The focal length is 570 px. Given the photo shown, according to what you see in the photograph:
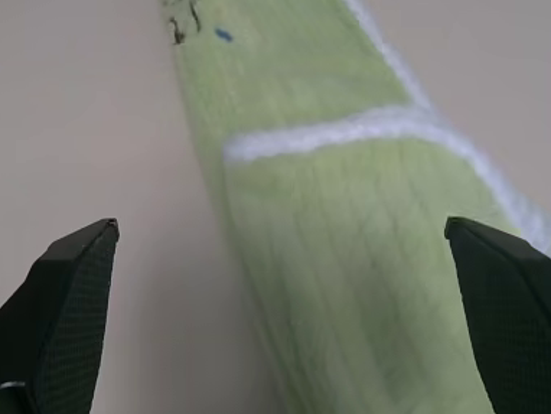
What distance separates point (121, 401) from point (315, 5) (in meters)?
0.246

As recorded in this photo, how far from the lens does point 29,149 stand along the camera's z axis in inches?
10.73

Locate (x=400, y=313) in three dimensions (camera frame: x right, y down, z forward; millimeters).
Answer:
(47, 40, 217)

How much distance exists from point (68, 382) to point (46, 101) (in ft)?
0.779

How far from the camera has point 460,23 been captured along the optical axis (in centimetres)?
32.2

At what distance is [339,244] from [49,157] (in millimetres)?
147

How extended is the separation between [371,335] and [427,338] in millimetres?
20

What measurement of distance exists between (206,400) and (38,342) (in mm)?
122

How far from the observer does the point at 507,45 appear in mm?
309

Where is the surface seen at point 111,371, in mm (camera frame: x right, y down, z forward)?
(-60, 60, 202)

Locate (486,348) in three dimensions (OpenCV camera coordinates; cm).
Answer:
(4.0, 2.7, 10.9)

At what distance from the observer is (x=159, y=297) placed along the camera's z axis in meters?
0.220

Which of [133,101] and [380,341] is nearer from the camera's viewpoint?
[380,341]

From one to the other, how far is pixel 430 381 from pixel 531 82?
0.167 m

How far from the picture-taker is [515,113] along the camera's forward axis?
278mm

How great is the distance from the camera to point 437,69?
300 mm

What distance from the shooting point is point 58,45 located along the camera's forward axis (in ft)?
1.047

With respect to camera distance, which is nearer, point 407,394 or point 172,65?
point 407,394

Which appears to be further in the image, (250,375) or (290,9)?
(290,9)

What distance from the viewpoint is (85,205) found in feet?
0.820

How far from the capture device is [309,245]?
233mm
